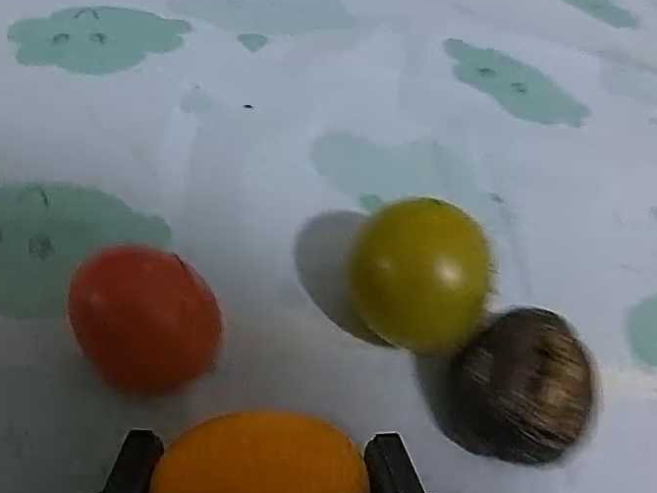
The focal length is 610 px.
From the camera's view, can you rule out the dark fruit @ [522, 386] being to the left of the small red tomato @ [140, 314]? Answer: yes
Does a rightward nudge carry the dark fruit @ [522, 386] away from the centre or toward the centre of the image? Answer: away from the centre
